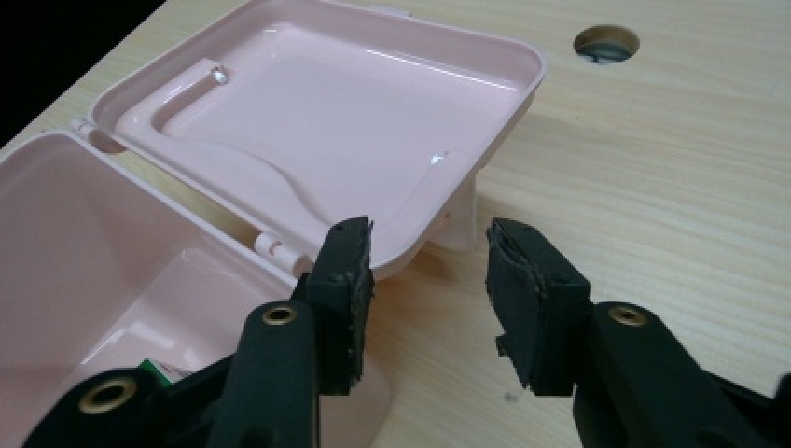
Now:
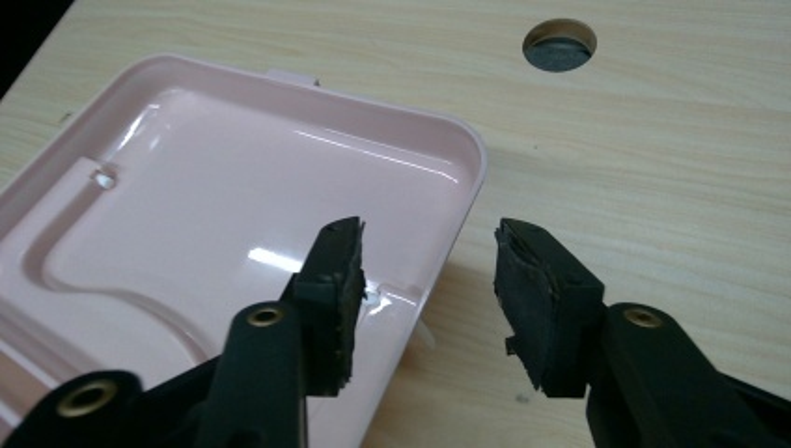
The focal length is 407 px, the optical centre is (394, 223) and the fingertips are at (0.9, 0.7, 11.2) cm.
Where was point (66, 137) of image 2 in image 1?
[198, 38]
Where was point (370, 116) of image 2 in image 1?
[450, 42]
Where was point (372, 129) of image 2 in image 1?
[448, 55]
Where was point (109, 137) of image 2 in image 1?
[227, 47]
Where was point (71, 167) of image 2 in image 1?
[196, 63]
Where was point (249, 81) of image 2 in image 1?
[352, 14]
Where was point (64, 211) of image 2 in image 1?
[186, 91]
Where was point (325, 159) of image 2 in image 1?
[405, 77]
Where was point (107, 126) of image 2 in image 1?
[227, 39]
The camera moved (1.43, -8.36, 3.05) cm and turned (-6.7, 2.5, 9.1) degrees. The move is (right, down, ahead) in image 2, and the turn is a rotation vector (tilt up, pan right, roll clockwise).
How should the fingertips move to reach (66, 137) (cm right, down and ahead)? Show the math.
Same point in image 1: (198, 38)
Lens distortion: small
Corrected for the turn = (198, 38) rotated by (6.7, -2.5, -9.1) degrees = (130, 10)
Shift in y = 10 - 137 = -127 px
Pixels from centre = 10 - 223 = -213 px
Depth = (focal length * move down - pixels from centre * move ahead) / shift = (407 * (-8.36) - (-213) * 3.05) / (-127) = (-3402.52 - (-649.65)) / (-127) = -2752.87 / (-127) = 21.7 cm
Right of the camera: about -17.7 cm
Down from the camera: about -4.7 cm
From the fingertips = (right, down, depth) - fingertips = (-17.7, -4.7, 21.7) - (0.9, 0.7, 11.2) = (-18.6, -5.4, 10.5) cm
Between the fingers? no
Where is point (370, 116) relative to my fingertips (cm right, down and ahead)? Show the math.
Same point in image 1: (450, 42)
Lens distortion: small
Corrected for the turn = (450, 42) rotated by (6.7, -2.5, -9.1) degrees = (400, -23)
Shift in y = -23 - 116 = -139 px
Pixels from centre = -23 - 223 = -246 px
Depth = (focal length * move down - pixels from centre * move ahead) / shift = (407 * (-8.36) - (-246) * 3.05) / (-139) = (-3402.52 - (-750.3)) / (-139) = -2652.22 / (-139) = 19.1 cm
Right of the camera = (x - centre x) * depth / focal length = (370 - 394) * 19.1 / 407 = -1.1 cm
Down from the camera = (y - centre y) * depth / focal length = (116 - 223) * 19.1 / 407 = -5.0 cm
From the fingertips = (right, down, depth) - fingertips = (-1.1, -5.0, 19.1) - (0.9, 0.7, 11.2) = (-2.0, -5.7, 7.9) cm
Between the fingers? no
